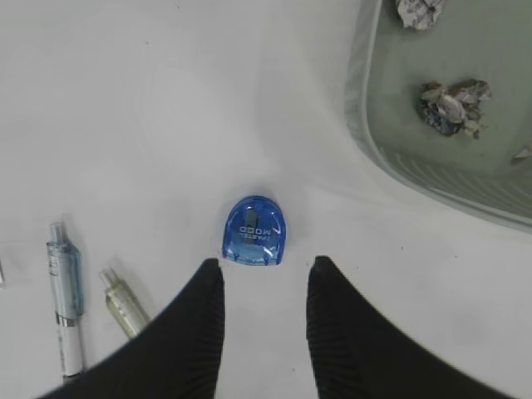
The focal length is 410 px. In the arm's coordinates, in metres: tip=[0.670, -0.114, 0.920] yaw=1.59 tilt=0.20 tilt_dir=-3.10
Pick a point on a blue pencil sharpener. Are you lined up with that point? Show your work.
Blue pencil sharpener: pixel (255, 226)
Spot straight below the gripper: (260, 177)
Gap right in the picture ≈ -0.003 m
Gap up in the picture ≈ -0.026 m
Picture right, in the arm's axes = (cos(yaw), sin(yaw)) = (cos(1.59), sin(1.59)) = (-0.019, 1.000)
Picture up, in the arm's axes = (-sin(yaw), cos(yaw)) = (-1.000, -0.019)
Move = gap right × picture right + gap up × picture up = -0.003 × (-0.019, 1.000) + (-0.026) × (-1.000, -0.019) = (0.026, -0.003) m
Target = tip + move = (0.670, -0.114) + (0.026, -0.003) = (0.696, -0.117) m
Distance to move = √(0.026² + (-0.003)²) = 0.026 m
Lined up (within 0.02 m)? 0.026 ≥ 0.02, so no
